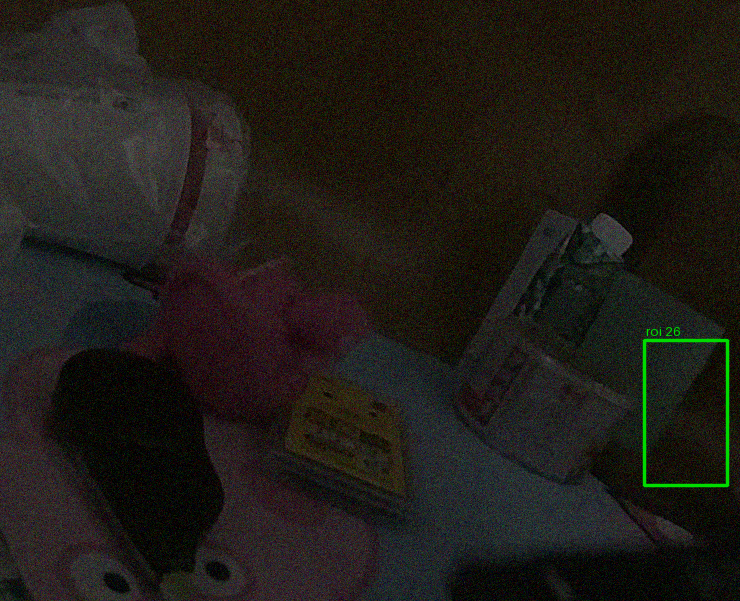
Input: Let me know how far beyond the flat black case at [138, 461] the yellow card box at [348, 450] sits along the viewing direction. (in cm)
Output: 6.6 cm
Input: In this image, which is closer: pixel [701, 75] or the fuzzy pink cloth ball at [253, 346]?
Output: the fuzzy pink cloth ball at [253, 346]
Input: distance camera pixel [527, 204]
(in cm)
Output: 48.8 cm
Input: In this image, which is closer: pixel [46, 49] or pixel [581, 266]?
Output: pixel [46, 49]
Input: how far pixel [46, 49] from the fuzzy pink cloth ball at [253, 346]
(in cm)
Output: 17.8 cm
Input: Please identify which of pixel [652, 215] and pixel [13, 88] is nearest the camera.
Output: pixel [13, 88]
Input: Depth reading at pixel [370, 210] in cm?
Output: 46.8 cm
